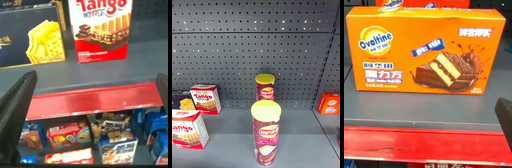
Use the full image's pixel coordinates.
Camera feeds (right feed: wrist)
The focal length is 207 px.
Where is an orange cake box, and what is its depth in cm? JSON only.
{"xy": [424, 50], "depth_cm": 29.7}
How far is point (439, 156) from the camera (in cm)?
28.5
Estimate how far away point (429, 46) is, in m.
0.29
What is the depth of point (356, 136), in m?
0.28
